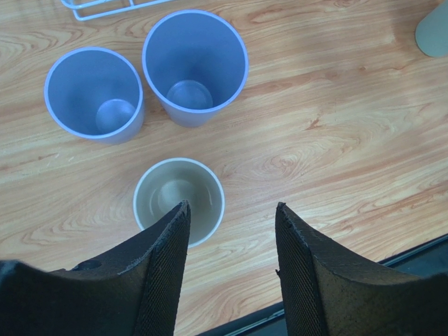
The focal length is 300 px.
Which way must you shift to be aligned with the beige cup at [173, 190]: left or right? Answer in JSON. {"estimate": "left"}
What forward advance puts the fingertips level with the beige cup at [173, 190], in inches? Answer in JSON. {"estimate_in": 5.2}
